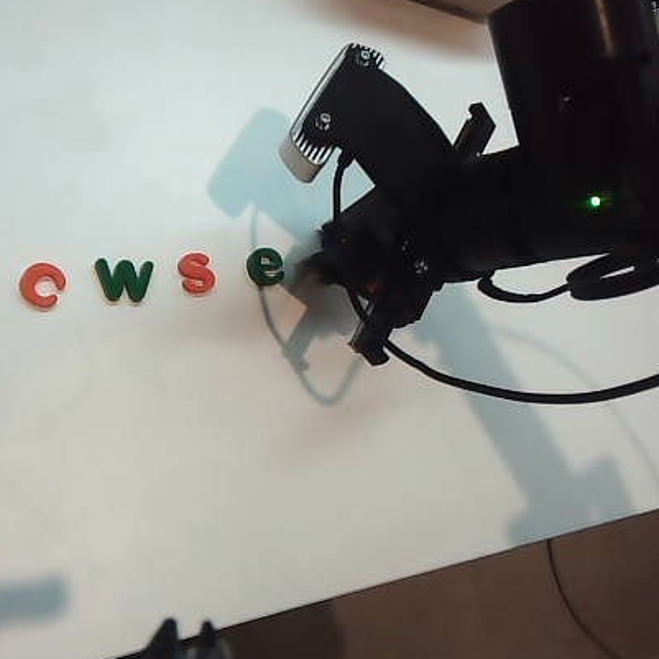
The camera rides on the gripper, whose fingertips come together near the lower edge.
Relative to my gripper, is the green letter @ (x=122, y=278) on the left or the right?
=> Left.
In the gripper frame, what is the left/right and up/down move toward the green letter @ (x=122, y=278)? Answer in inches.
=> Left by 2.8 in; down by 3.5 in.
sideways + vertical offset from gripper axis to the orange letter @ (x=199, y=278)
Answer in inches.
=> Left by 1.1 in; down by 3.8 in.
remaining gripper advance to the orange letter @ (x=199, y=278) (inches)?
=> 13.5 in.
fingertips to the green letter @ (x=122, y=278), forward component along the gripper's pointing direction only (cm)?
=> 32.2 cm.
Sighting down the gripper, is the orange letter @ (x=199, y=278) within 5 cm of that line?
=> No.
